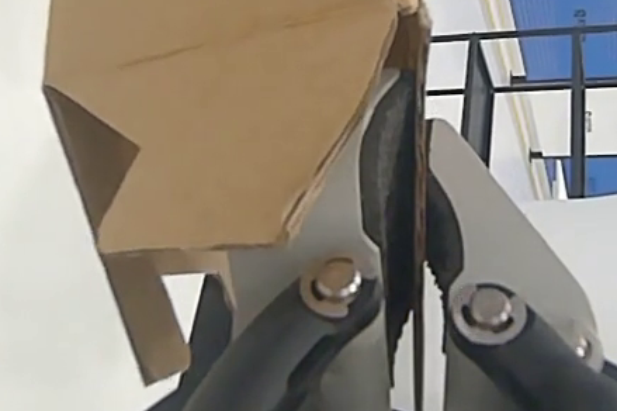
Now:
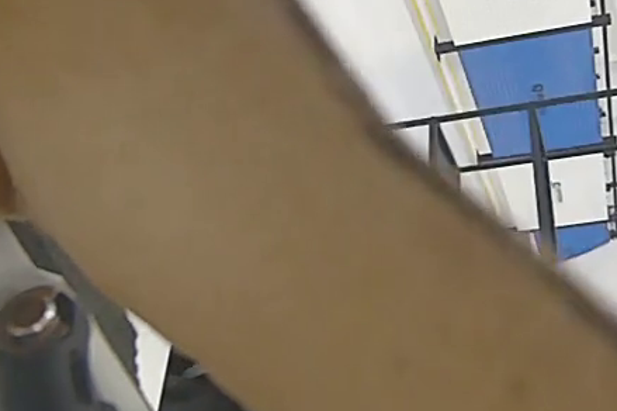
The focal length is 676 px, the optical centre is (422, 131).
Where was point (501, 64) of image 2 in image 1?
out of view
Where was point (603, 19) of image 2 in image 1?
out of view
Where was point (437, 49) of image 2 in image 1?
out of view
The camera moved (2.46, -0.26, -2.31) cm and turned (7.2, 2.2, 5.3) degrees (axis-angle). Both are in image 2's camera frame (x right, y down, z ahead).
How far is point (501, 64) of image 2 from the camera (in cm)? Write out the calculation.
Match in image 1: out of view, so can't triangulate
Depth ≈ 413.8 cm
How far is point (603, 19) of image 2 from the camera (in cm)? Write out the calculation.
Match in image 1: out of view, so can't triangulate
Depth ≈ 396.2 cm
